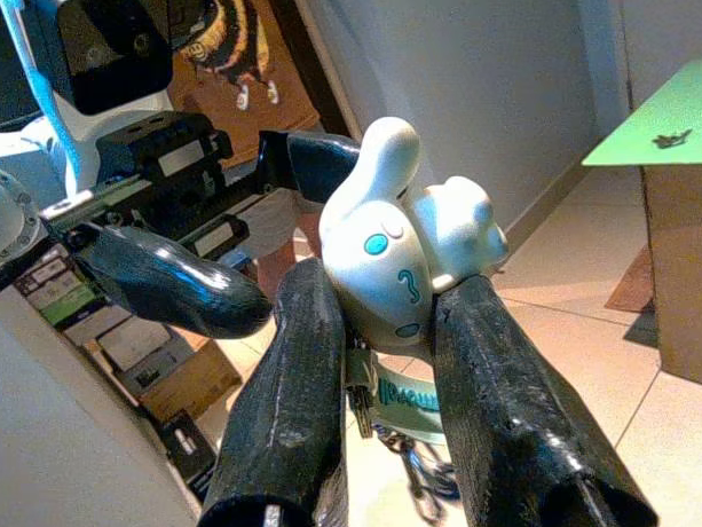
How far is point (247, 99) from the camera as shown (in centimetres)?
95.0

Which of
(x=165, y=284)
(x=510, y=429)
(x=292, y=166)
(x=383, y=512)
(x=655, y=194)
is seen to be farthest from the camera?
(x=383, y=512)

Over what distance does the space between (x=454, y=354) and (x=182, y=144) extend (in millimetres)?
128

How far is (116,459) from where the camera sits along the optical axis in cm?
84.8

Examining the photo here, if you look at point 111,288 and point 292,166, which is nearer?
point 111,288

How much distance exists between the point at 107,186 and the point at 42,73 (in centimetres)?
4.4

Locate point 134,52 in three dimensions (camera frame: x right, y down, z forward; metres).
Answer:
(-0.075, -0.074, 0.159)

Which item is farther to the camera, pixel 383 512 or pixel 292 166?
pixel 383 512

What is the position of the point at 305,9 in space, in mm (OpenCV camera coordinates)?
(-112, -621, 1119)

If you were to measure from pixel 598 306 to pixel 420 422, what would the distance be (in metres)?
1.179

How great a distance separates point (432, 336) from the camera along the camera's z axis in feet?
0.302

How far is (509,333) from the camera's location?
7.3cm

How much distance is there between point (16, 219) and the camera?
0.704 ft

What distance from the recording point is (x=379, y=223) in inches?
3.27

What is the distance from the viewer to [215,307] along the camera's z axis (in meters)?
0.104

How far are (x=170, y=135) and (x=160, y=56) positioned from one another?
1.27 inches

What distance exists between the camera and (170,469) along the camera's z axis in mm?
1116

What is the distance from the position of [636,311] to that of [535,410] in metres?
1.200

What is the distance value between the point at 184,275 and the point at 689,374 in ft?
3.516

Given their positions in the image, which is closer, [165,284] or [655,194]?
[165,284]

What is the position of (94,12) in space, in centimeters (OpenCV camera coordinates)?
(-8.0, -7.8, 14.2)

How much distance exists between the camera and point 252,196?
0.612 ft

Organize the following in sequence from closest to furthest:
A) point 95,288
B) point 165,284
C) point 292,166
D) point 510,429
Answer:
point 510,429
point 165,284
point 95,288
point 292,166
